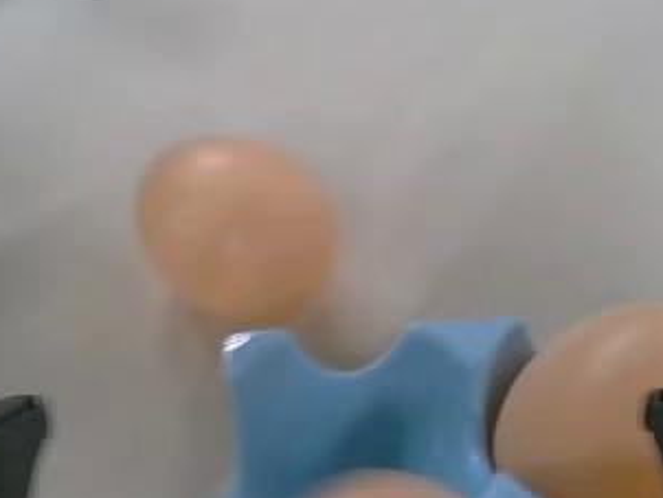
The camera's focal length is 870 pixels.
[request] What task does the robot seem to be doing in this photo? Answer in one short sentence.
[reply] It seems to be handling eggs around a carton, perhaps packing them.
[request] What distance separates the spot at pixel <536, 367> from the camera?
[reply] Approx. 6.6 inches.
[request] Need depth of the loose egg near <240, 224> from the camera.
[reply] Approx. 7.3 inches.
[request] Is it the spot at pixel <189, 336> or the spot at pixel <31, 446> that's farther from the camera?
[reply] The spot at pixel <189, 336>.
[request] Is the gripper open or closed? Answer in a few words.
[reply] Open, fingers wide apart
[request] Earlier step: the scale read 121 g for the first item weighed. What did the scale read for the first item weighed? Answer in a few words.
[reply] 121 g
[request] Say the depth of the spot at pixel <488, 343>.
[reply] Approx. 6.9 inches.
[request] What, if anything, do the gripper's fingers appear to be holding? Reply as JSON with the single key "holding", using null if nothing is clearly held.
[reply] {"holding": null}
